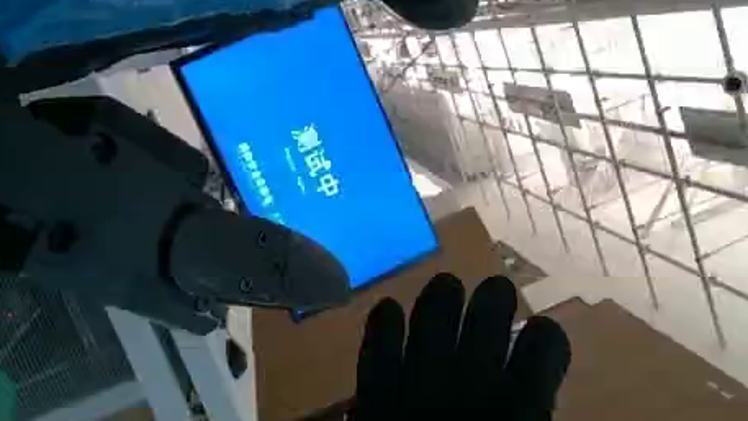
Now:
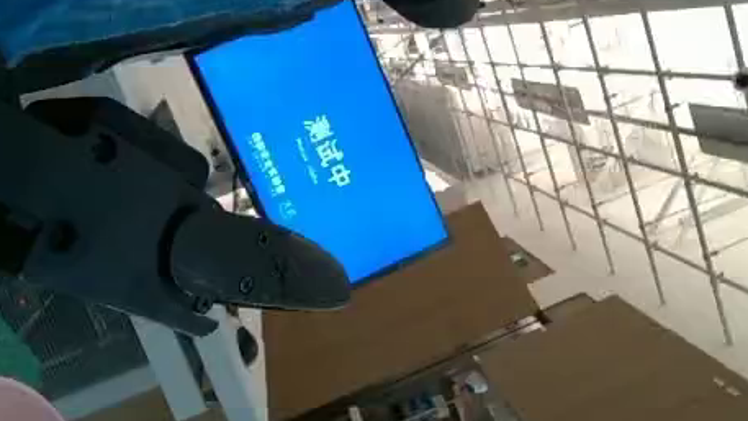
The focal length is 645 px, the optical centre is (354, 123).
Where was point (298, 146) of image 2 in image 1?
[286, 156]
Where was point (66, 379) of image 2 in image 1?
[51, 394]
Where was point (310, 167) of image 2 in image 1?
[298, 177]
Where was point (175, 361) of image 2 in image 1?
[163, 374]
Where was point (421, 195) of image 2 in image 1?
[409, 202]
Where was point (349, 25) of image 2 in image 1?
[336, 32]
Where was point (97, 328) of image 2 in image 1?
[84, 342]
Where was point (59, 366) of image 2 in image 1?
[43, 381]
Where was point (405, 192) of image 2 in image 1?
[394, 200]
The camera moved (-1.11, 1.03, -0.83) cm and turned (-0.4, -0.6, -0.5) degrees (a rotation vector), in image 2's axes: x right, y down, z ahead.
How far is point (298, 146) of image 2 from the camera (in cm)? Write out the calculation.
Same point in image 1: (286, 156)
Lens distortion: small
Without the rotation = (286, 156) rotated by (0.4, 0.6, 0.5) degrees = (293, 151)
Parallax in x = 293 − 298 = -5 px, too small to triangulate
Estimated depth ≈ 135.6 cm
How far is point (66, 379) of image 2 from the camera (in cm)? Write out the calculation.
Same point in image 1: (51, 394)
Lens distortion: small
Without the rotation = (51, 394) rotated by (0.4, 0.6, 0.5) degrees = (58, 385)
Parallax in x = 58 − 66 = -8 px, too small to triangulate
Estimated depth ≈ 153.1 cm
